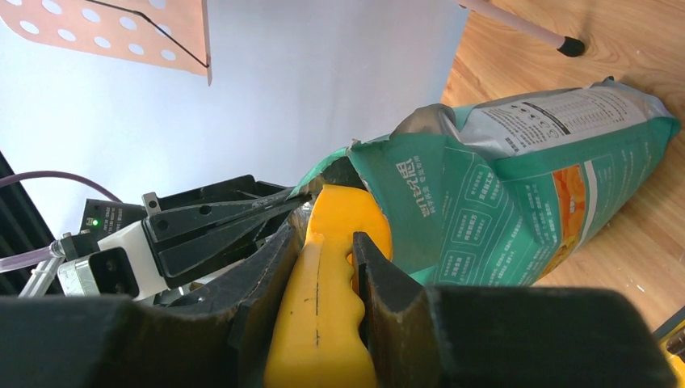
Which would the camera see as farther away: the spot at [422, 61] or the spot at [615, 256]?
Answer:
The spot at [422, 61].
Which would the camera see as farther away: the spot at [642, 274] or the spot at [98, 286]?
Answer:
The spot at [642, 274].
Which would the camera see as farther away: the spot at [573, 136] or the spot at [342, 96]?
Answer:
The spot at [342, 96].
